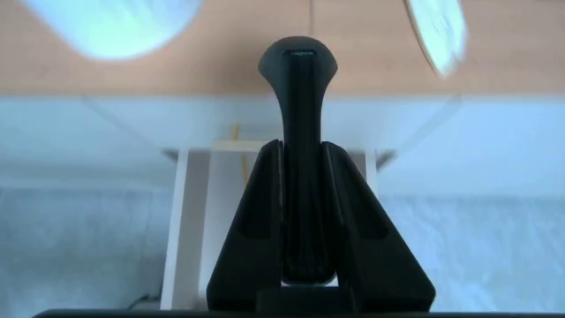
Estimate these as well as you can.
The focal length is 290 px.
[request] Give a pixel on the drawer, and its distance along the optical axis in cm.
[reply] (199,220), 59 cm
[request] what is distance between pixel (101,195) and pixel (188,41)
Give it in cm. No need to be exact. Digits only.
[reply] 98
